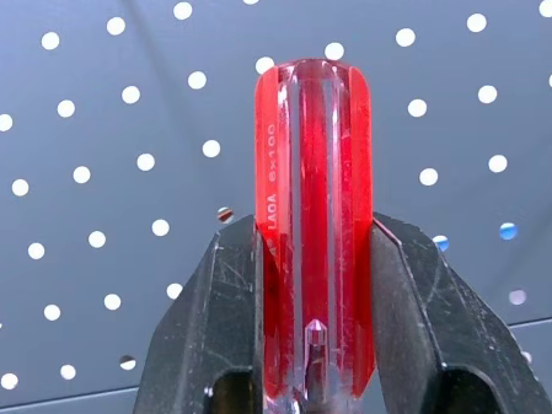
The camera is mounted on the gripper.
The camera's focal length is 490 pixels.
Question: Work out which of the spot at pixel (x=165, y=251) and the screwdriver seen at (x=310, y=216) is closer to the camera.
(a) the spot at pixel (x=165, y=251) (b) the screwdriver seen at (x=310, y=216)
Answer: (b)

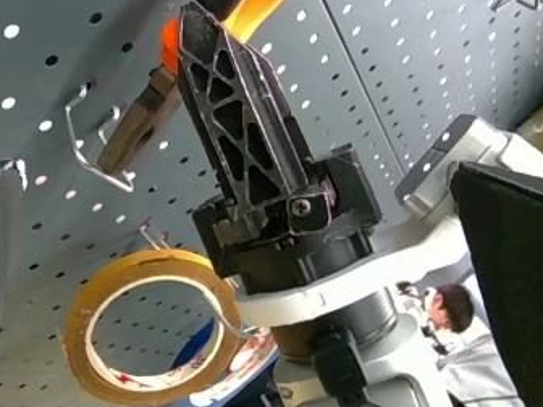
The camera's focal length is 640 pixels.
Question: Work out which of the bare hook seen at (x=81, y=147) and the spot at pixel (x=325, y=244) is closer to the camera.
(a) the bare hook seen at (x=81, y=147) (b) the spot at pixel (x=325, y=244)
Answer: (b)

